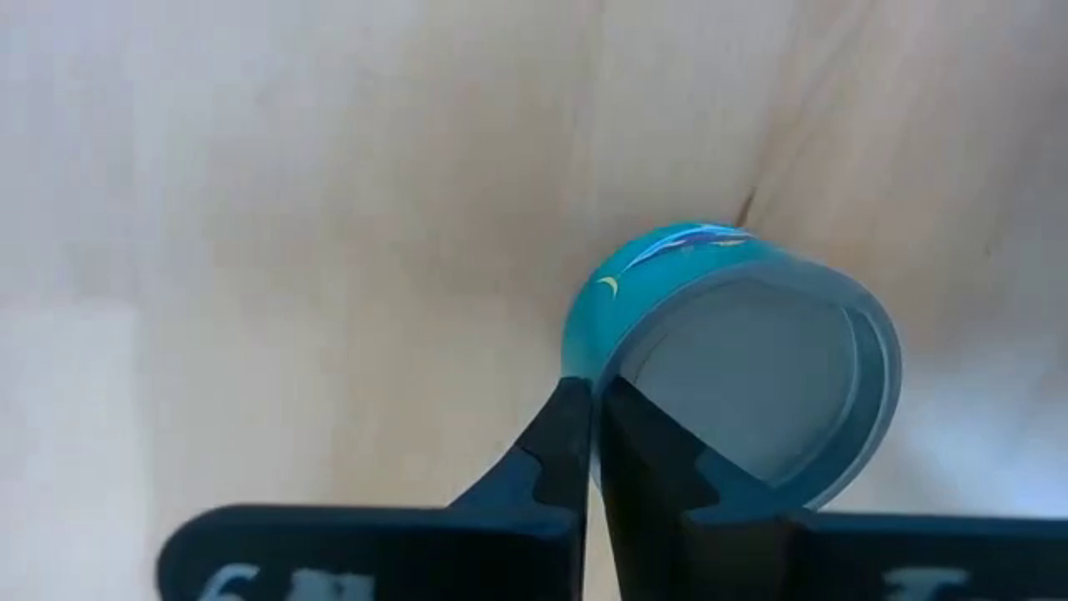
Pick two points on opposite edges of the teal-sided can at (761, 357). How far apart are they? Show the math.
True size ≈ 8.9 cm
Endpoints: (602, 264), (885, 430)
Size in pixels = sqrt((885 - 602)^2 + (430 - 264)^2) = 328 px
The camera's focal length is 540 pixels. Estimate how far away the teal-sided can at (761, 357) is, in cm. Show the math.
Depth = focal length * true size / size in pixels = 540 * 8.9 / 328 = 14.7 cm
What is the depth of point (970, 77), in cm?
14.6
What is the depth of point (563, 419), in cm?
8.4
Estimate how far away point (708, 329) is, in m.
0.13
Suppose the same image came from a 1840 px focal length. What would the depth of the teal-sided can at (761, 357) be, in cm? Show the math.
Depth = focal length * true size / size in pixels = 1840 * 8.9 / 328 = 49.9 cm
